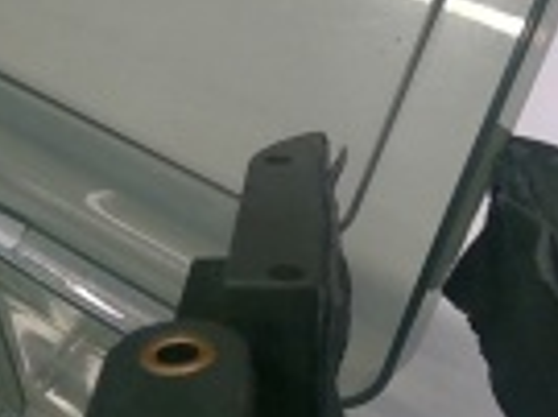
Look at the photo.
Question: Camera-to-spot at (502, 63) range in centimetres? Number only.
Answer: 9.3

Question: Between the spot at (502, 63) and the spot at (43, 414), what's the distance in centimetres? Number only.
Answer: 7.7

Question: The spot at (469, 386) is it farther from camera than the spot at (26, 381)? (yes/no)
Answer: Yes

Question: If you stretched a string from the spot at (469, 386) straight to the spot at (6, 414), how long would it be in centimetres? Number only.
Answer: 6.9

Question: Let me know whether the spot at (6, 414) is farther from the camera than 26 cm. (yes/no)
Answer: No

